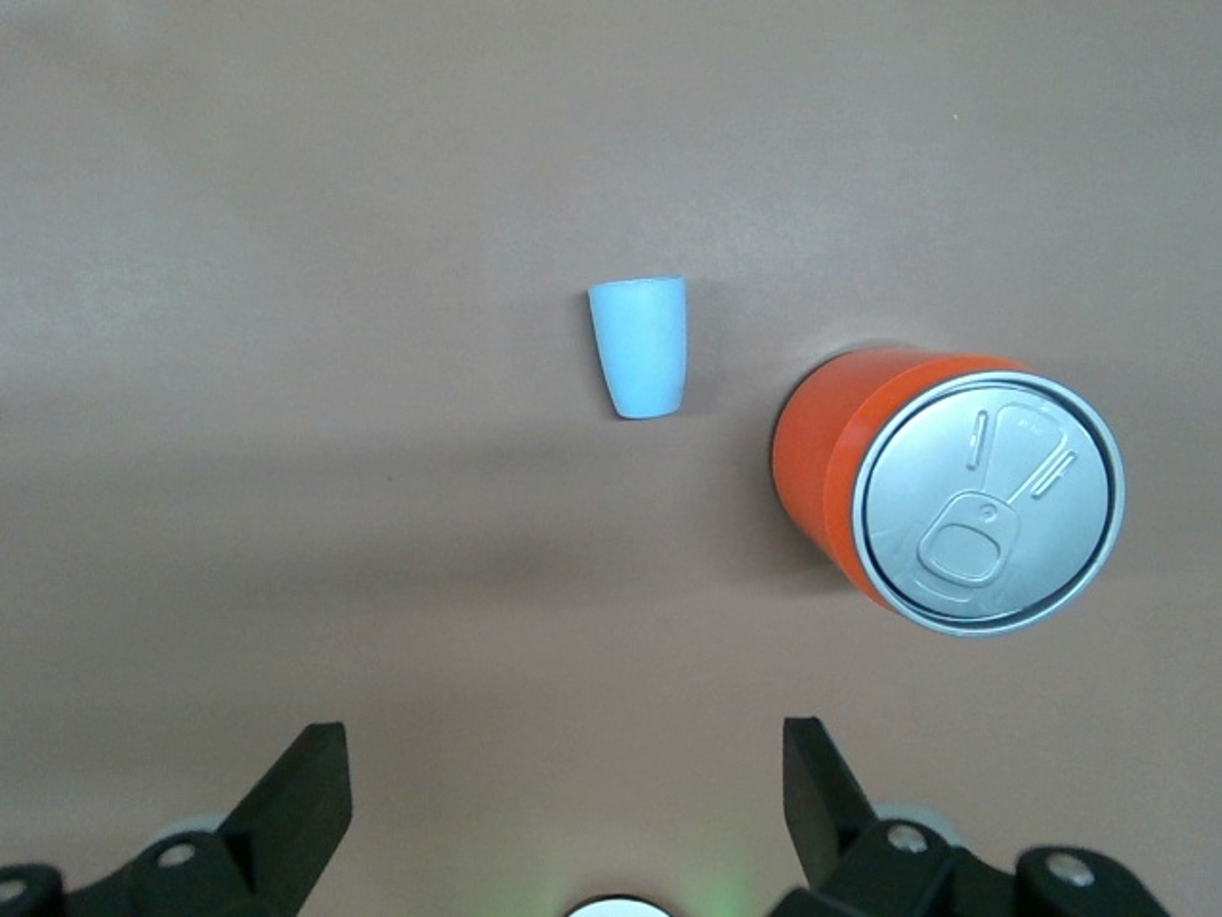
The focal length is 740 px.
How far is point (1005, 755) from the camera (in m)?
0.693
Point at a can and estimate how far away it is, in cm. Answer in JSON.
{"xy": [957, 478], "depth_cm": 44.3}
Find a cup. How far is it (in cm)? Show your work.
Location: (638, 314)
Edge pixels: (636, 280), (643, 417)
Size in pixels = sqrt((643 - 636)**2 + (417 - 280)**2) = 137 px
Real size ~ 10.8 cm
Depth = focal length * real size / size in pixels = 740 * 10.8 / 137 = 58.3 cm
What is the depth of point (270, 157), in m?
0.603
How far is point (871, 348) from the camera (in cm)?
62.6
